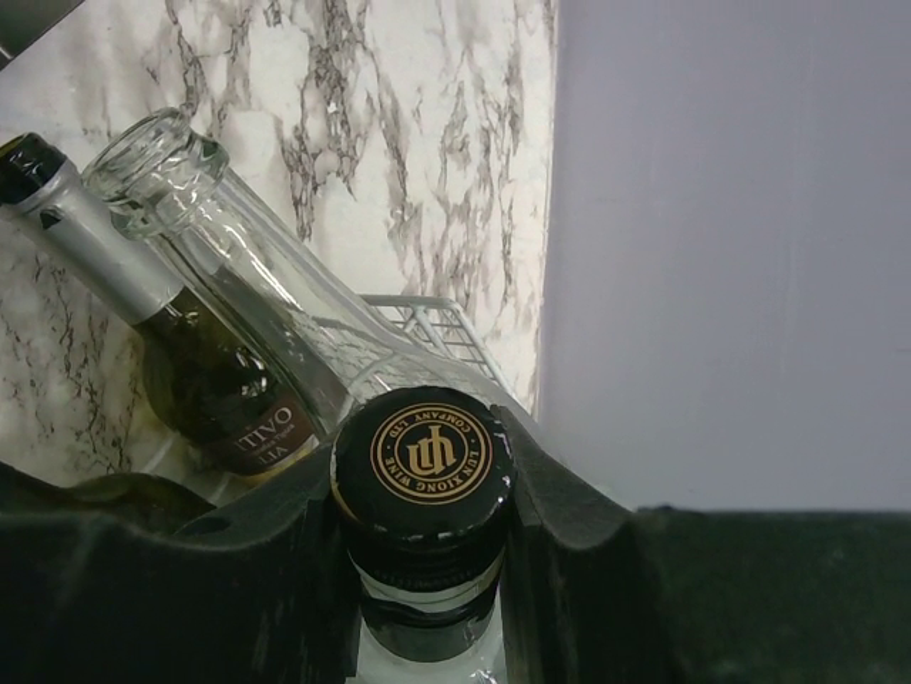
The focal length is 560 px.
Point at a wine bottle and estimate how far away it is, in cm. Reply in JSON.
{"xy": [150, 502], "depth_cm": 21.8}
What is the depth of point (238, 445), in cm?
23.9
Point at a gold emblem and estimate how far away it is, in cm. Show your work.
Pixel: (432, 448)
Edges: (372, 454), (490, 454)
Span in the image = 490 - 372 = 118 px
True span ≈ 1.9 cm
Depth = focal length × true span / span in the image = 560 × 1.9 / 118 = 9.0 cm
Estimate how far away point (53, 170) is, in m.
0.182
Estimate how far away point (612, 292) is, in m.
0.589
